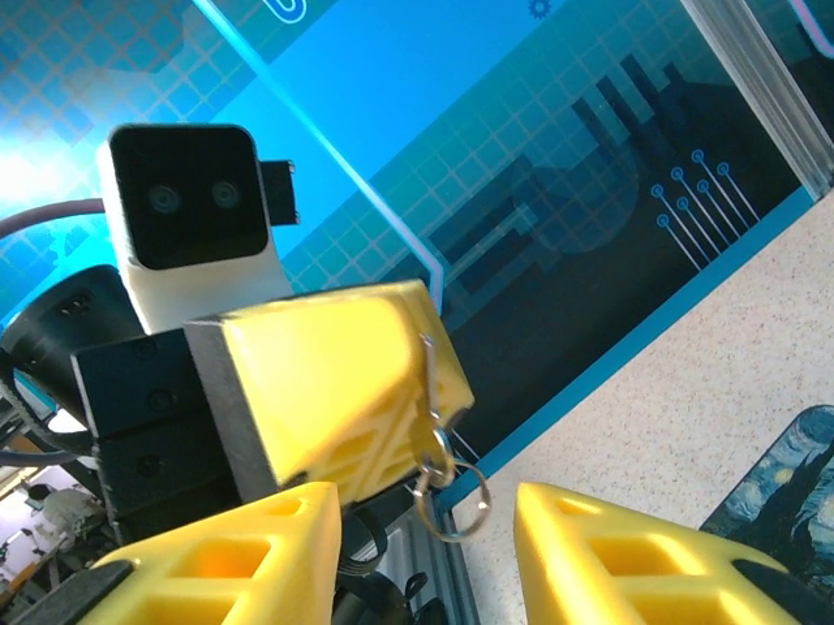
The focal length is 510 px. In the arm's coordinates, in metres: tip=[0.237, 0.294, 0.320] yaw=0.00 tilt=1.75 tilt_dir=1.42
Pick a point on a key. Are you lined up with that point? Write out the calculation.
Key: at (431, 378)
Where the gripper would land if lowered straight down: (426, 507)
Error right in the picture ≈ 0.015 m
Error up in the picture ≈ 0.008 m
Picture right, in the arm's axes = (cos(yaw), sin(yaw)) = (cos(0.00), sin(0.00)) = (1.000, 0.000)
Picture up, in the arm's axes = (-sin(yaw), cos(yaw)) = (0.000, 1.000)
Move = error right × picture right + error up × picture up = 0.015 × (1.000, 0.000) + 0.008 × (0.000, 1.000) = (0.015, 0.008) m
Goal = tip + move = (0.237, 0.294) + (0.015, 0.008) = (0.252, 0.302) m
Distance to move = √(0.015² + 0.008²) = 0.017 m
Lined up (within 0.02 m)? 0.017 < 0.02, so yes
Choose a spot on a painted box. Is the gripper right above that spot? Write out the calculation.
Painted box: at (795, 482)
Where the gripper would land if lowered straight down: (426, 507)
Error right in the picture ≈ 0.101 m
Error up in the picture ≈ 0.193 m
Picture right, in the arm's axes = (cos(yaw), sin(yaw)) = (cos(0.00), sin(0.00)) = (1.000, 0.000)
Picture up, in the arm's axes = (-sin(yaw), cos(yaw)) = (0.000, 1.000)
Move = error right × picture right + error up × picture up = 0.101 × (1.000, 0.000) + 0.193 × (0.000, 1.000) = (0.101, 0.193) m
Goal = tip + move = (0.237, 0.294) + (0.101, 0.193) = (0.338, 0.487) m
Distance to move = √(0.101² + 0.193²) = 0.218 m
Lined up (within 0.02 m)? 0.218 ≥ 0.02, so no
